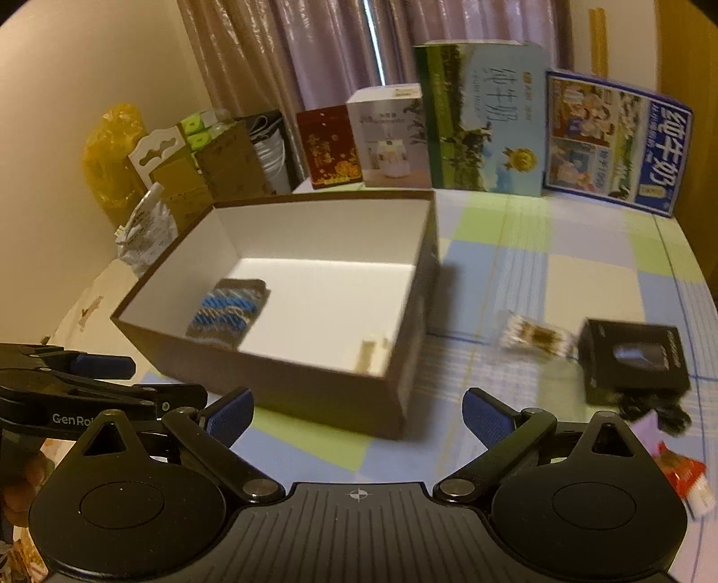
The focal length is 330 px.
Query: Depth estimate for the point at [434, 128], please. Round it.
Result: 19 in
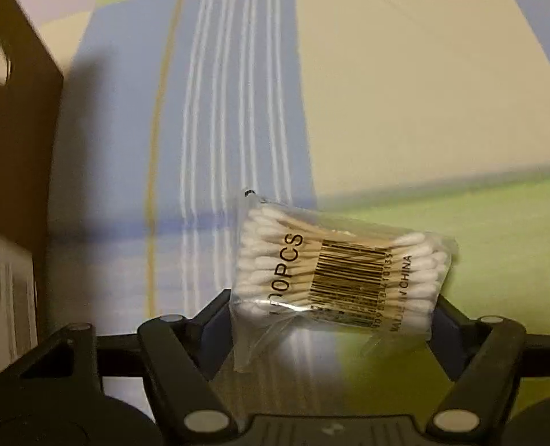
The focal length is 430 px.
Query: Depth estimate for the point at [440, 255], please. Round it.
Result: 5 in
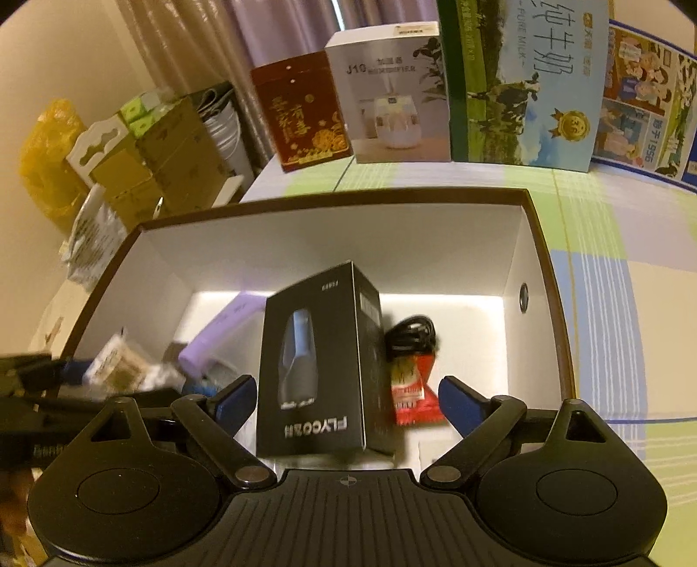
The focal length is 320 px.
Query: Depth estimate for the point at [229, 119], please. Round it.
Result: 45 in
